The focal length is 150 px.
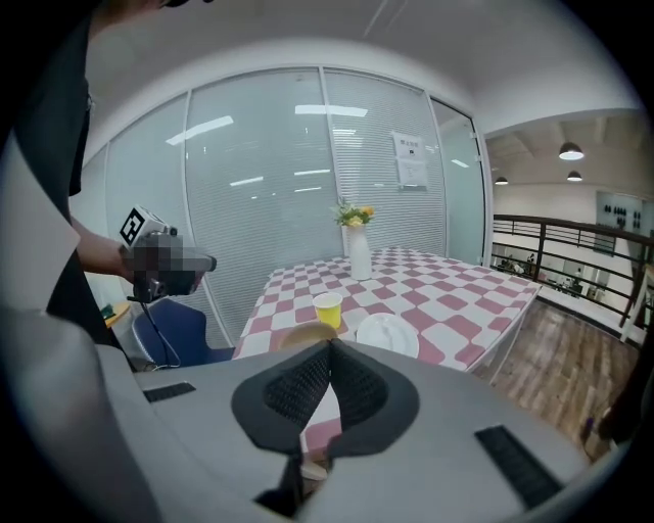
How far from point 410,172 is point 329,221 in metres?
0.88

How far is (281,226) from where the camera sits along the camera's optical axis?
1067mm

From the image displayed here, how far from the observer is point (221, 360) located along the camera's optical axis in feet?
2.17

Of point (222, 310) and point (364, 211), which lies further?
point (222, 310)

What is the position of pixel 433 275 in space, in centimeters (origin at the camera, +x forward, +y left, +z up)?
(63.7, -47.9, -5.3)

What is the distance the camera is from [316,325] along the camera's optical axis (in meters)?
0.33

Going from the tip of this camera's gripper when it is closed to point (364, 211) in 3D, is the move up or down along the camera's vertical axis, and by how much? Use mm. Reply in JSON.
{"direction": "up", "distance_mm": 267}

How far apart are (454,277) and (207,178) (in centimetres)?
161.3

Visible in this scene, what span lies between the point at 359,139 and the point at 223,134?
3.442 ft

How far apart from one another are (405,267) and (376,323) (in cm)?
52.7

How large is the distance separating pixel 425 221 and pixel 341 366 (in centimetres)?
159.6

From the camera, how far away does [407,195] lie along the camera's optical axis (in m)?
1.22

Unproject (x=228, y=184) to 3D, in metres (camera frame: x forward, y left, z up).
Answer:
(0.918, 0.722, 0.567)

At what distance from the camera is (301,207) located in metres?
1.07

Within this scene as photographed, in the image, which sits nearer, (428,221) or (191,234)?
(191,234)

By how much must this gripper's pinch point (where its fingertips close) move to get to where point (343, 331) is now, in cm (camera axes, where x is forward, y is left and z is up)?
(27.5, -4.3, -12.2)

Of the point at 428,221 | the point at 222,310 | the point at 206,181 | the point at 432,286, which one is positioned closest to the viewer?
the point at 432,286

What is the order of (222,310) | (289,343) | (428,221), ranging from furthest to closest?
(428,221)
(222,310)
(289,343)

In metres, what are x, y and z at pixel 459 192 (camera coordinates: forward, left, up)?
(1.360, -1.466, 0.809)

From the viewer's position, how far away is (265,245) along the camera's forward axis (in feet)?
3.52

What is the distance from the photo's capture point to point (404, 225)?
4.173 ft

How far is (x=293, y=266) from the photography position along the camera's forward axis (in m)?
1.13

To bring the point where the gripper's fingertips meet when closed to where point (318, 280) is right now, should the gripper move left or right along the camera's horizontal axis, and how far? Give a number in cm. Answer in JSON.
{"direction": "left", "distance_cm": 5.1}

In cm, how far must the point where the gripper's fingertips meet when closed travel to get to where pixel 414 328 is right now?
35.5

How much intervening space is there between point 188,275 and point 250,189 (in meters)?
1.00

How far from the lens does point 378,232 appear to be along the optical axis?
4.045 feet

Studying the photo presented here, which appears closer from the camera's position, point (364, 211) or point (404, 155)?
point (364, 211)
